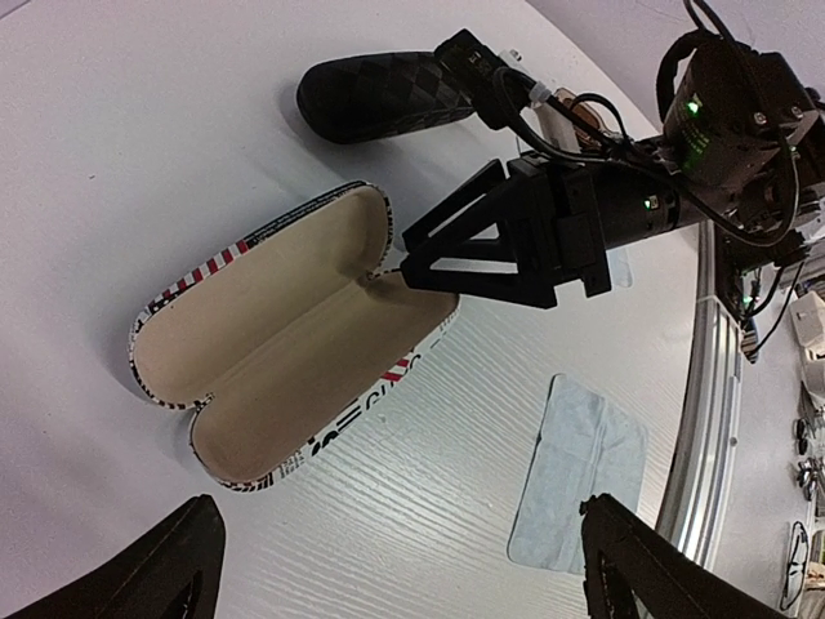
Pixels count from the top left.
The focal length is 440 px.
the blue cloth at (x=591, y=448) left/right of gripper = Right
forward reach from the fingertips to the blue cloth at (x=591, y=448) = 0.168 metres
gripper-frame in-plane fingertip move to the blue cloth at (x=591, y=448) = Right by 0.148 metres and down by 0.146 metres
